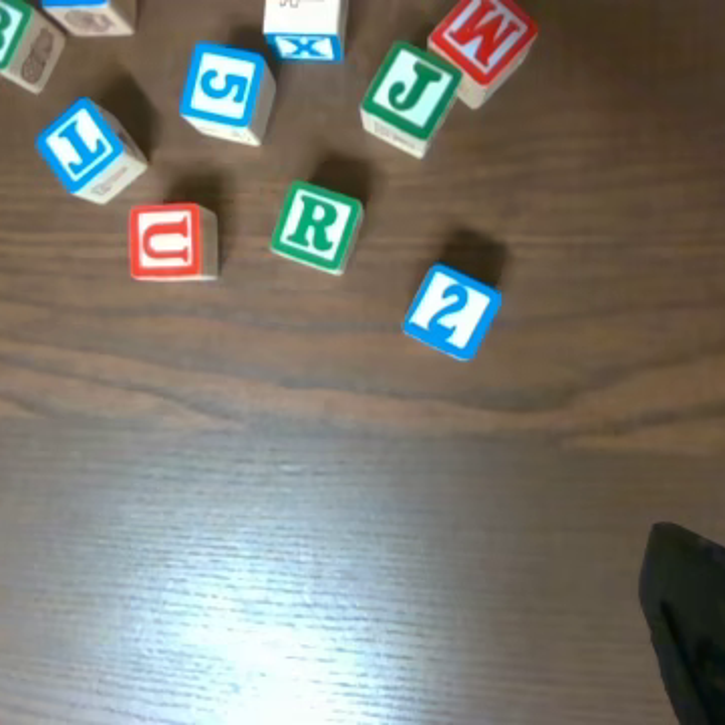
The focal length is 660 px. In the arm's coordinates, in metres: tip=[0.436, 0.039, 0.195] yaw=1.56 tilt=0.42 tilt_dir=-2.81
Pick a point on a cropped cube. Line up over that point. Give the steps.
Cropped cube: at (87, 150)
Spot straight below the gripper: (354, 423)
Offset right in the image ≈ -0.111 m
Offset up in the image ≈ 0.117 m
Image right, in the arm's axes = (cos(yaw), sin(yaw)) = (cos(1.56), sin(1.56)) = (0.011, 1.000)
Image up, in the arm's axes = (-sin(yaw), cos(yaw)) = (-1.000, 0.011)
Move = offset right × image right + offset up × image up = -0.111 × (0.011, 1.000) + 0.117 × (-1.000, 0.011) = (-0.118, -0.110) m
Goal = tip + move = (0.436, 0.039) + (-0.118, -0.110) = (0.318, -0.071) m
Length of the move = √((-0.118)² + (-0.110)²) = 0.161 m
Lined up already (within 0.02 m)? 0.161 ≥ 0.02, so no
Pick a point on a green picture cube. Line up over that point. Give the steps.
Green picture cube: at (321, 220)
Spot straight below the gripper: (354, 423)
Offset right in the image ≈ -0.012 m
Offset up in the image ≈ 0.085 m
Image right, in the arm's axes = (cos(yaw), sin(yaw)) = (cos(1.56), sin(1.56)) = (0.011, 1.000)
Image up, in the arm's axes = (-sin(yaw), cos(yaw)) = (-1.000, 0.011)
Move = offset right × image right + offset up × image up = -0.012 × (0.011, 1.000) + 0.085 × (-1.000, 0.011) = (-0.085, -0.011) m
Goal = tip + move = (0.436, 0.039) + (-0.085, -0.011) = (0.351, 0.028) m
Length of the move = √((-0.085)² + (-0.011)²) = 0.086 m
Lined up already (within 0.02 m)? 0.086 ≥ 0.02, so no
